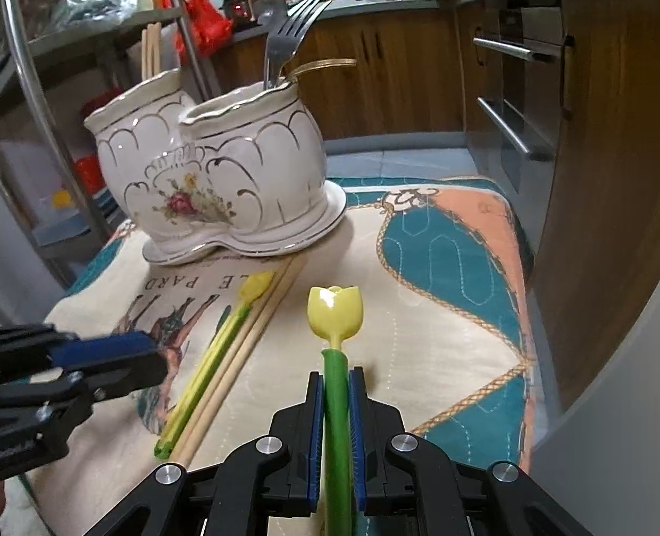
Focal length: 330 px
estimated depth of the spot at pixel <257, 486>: 6.1 cm.
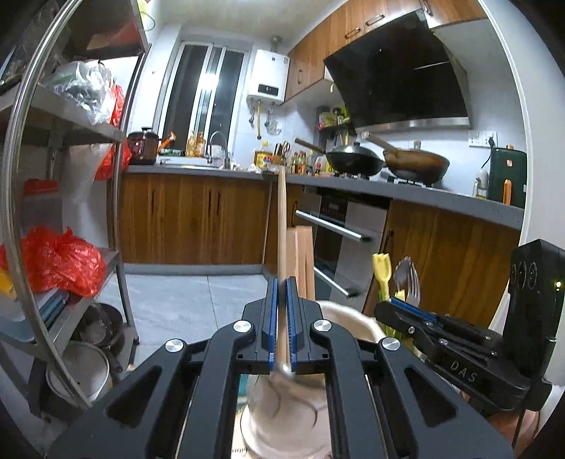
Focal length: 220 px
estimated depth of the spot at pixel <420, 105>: 83.1 cm.
